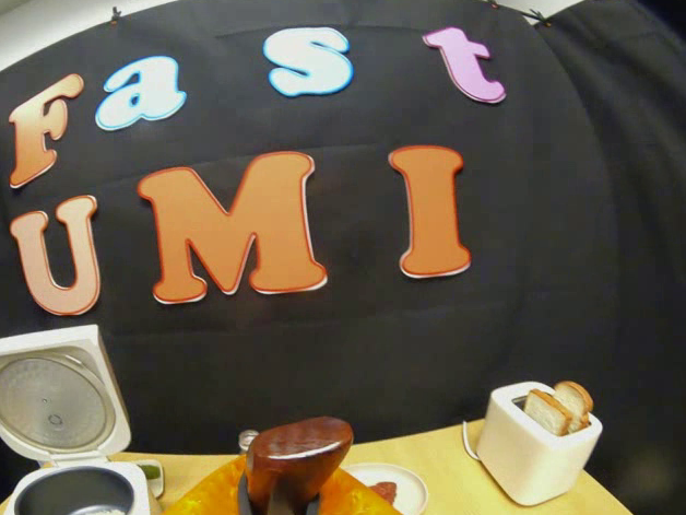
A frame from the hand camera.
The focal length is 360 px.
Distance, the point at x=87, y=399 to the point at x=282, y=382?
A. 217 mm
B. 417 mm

B

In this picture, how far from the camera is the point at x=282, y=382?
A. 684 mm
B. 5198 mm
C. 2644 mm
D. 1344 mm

A

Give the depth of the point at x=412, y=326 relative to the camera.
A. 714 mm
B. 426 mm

A

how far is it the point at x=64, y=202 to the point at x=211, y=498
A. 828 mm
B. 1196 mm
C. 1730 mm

A

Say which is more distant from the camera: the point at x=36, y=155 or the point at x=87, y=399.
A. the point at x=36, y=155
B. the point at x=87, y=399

A

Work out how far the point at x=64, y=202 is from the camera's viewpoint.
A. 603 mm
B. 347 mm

A

